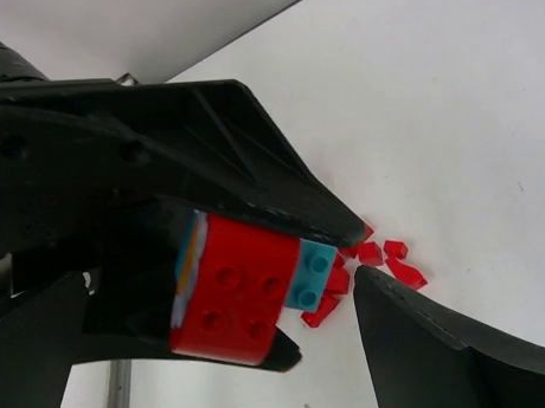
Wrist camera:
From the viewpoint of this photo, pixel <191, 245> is 6.7 in away.
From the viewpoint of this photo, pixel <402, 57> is 20.6 in away.
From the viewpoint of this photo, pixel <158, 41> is 31.1 in away.
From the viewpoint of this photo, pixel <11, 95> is 4.9 in away.
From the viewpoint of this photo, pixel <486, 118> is 17.2 in away.
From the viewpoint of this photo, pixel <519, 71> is 17.4 in away.
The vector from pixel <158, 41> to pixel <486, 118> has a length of 22.1 in.
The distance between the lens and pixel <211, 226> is 5.9 in.
